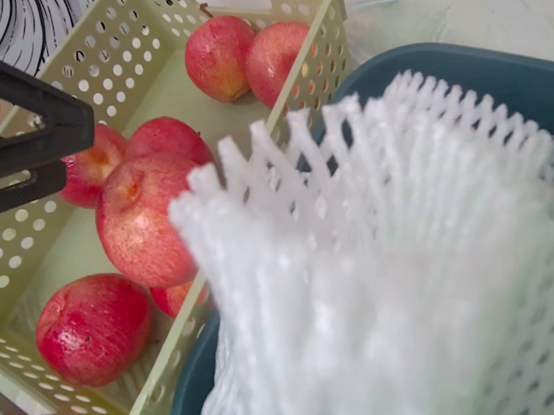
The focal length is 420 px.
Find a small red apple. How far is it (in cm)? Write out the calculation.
Pixel: (97, 320)
Opposite edges: (59, 290), (131, 363)
Apparent size = sqrt((131 - 59)^2 + (363 - 290)^2) = 103 px
Physical size ≈ 5.9 cm
Depth = focal length * physical size / apparent size = 420 * 5.9 / 103 = 24.1 cm
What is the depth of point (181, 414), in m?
0.185
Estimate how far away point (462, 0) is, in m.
0.339
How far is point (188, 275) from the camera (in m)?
0.203
